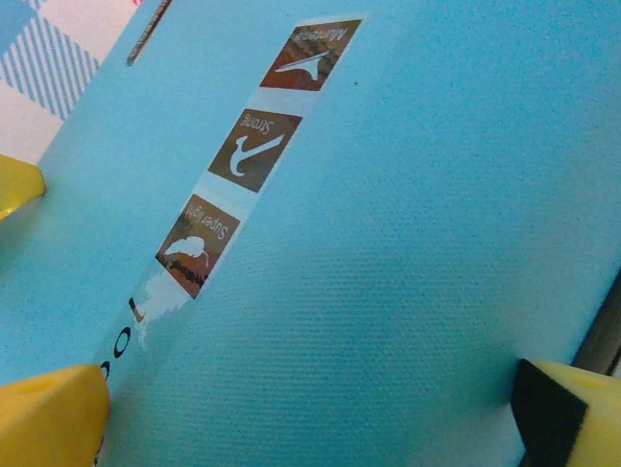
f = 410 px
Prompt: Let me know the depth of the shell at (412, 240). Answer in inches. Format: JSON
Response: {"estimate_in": 3.5}

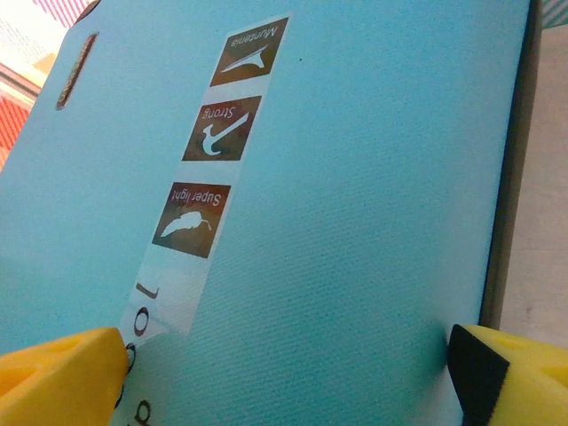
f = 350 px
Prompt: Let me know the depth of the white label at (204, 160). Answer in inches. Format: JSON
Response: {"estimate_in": 4.8}

